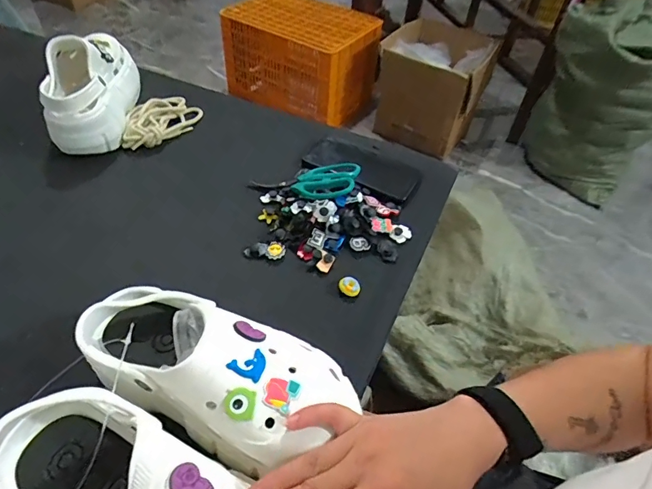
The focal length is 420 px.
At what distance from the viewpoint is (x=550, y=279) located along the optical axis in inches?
58.88

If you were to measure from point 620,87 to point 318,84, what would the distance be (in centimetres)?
114.3

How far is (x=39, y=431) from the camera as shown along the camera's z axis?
0.312m

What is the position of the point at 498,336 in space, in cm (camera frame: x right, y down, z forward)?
(42.7, 22.7, 103.5)

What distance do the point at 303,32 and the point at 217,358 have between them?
1.775 meters

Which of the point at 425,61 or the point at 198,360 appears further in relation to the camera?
the point at 425,61

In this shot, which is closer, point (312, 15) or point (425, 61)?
point (425, 61)

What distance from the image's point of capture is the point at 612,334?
1.307 metres

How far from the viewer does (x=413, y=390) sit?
1.005 m

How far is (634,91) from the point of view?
1.507 m

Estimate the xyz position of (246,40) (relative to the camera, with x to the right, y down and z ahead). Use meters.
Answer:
(-0.365, -0.937, 1.908)

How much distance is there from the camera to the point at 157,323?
0.372 metres

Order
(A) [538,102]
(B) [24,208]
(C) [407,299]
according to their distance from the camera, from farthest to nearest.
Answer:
(A) [538,102] → (C) [407,299] → (B) [24,208]

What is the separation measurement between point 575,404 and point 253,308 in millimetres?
338

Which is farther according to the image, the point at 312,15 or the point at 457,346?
the point at 312,15

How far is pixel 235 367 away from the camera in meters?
0.300

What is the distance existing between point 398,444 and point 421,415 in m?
0.041

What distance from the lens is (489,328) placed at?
1.041m

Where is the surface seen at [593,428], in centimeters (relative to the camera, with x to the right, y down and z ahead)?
(21.3, 14.6, 33.5)

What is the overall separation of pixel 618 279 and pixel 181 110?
155.1cm

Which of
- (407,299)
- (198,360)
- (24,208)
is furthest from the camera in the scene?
(407,299)

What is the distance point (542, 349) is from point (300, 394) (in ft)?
2.681

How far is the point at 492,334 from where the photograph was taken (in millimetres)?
1048
